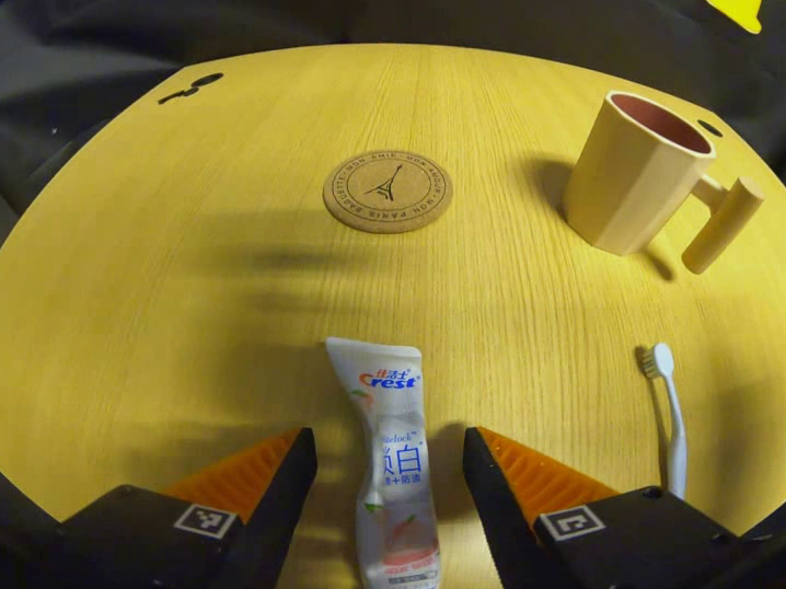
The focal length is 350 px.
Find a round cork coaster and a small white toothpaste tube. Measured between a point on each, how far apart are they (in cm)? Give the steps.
Round cork coaster: at (386, 192), depth ~ 23.4 cm
Small white toothpaste tube: at (391, 405), depth ~ 13.4 cm
Offset across the image ~ 12.7 cm
Depth offset = 23.4 - 13.4 = 10.0 cm
Straight-line distance = sqrt(offset across the image**2 + depth offset**2) = sqrt(12.7**2 + 10.0**2) = 16.2 cm
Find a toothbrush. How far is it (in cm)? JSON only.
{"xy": [659, 364], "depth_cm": 15.1}
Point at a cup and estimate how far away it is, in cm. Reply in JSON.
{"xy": [644, 159], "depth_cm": 13.6}
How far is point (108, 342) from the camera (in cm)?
16.5
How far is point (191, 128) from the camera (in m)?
0.300
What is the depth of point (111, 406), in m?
0.142
